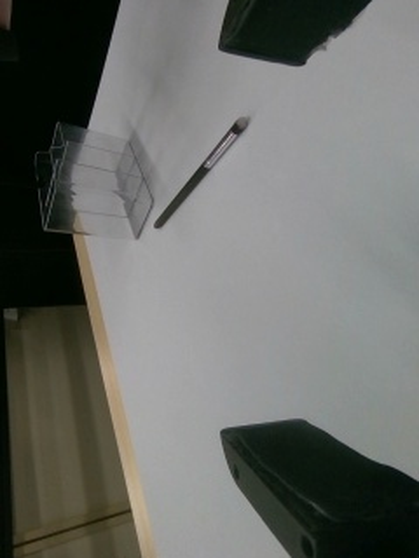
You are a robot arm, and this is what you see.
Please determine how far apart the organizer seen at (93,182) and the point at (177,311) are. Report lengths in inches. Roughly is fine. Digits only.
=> 6
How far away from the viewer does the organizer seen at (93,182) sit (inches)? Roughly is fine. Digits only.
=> 15
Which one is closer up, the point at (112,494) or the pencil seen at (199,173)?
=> pencil seen at (199,173)
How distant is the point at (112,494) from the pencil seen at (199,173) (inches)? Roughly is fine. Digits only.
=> 56
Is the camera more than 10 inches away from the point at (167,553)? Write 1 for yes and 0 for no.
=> 1
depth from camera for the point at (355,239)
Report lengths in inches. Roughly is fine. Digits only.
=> 8
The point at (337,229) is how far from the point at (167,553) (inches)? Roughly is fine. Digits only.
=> 13
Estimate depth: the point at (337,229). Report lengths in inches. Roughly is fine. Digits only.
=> 8
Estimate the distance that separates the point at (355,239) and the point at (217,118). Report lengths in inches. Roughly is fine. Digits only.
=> 7
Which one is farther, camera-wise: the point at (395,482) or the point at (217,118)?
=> point at (217,118)
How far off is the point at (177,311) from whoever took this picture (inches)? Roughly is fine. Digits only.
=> 14
